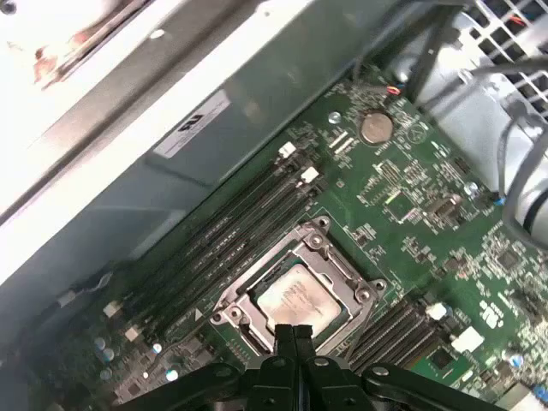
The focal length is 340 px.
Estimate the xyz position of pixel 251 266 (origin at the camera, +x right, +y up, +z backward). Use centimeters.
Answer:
(-1.4, -3.8, -22.3)

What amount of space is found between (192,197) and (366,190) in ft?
0.368

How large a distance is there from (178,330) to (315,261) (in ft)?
0.333

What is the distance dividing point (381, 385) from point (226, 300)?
13.6 centimetres

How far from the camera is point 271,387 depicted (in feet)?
0.318

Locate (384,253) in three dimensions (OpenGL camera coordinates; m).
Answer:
(0.074, -0.029, -0.223)

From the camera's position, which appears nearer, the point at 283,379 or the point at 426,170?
the point at 283,379

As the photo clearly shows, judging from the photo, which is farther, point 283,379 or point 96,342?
point 96,342

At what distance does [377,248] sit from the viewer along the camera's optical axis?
0.223 metres

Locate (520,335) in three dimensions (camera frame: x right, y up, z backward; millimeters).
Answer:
(163, -83, -220)

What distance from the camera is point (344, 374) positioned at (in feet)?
0.367

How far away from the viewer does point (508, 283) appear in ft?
0.727

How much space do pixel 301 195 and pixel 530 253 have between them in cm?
15.6

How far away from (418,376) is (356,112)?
0.549 feet

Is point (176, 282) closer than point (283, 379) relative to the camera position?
No

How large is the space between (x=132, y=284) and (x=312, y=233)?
0.409 feet

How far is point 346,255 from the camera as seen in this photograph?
224 millimetres

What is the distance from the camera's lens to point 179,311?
22.4cm

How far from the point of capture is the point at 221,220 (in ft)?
0.733

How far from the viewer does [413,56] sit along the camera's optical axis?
0.234 meters

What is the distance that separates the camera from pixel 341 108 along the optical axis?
8.86 inches
